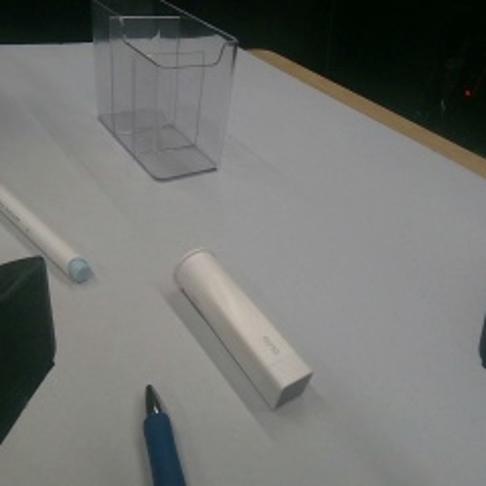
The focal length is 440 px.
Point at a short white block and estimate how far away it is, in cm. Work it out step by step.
Pixel: (244, 329)
Edges: (187, 253), (295, 395)
Apparent size = √((295 - 187)² + (395 - 253)²) = 178 px
True size ≈ 8.9 cm
Distance = focal length · true size / apparent size = 440 · 8.9 / 178 = 22.0 cm
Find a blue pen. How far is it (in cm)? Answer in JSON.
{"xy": [163, 446], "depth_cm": 16.8}
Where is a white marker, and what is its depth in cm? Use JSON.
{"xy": [23, 217], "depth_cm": 26.4}
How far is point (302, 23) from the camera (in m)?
1.42
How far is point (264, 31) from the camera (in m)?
1.34
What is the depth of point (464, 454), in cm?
19.2
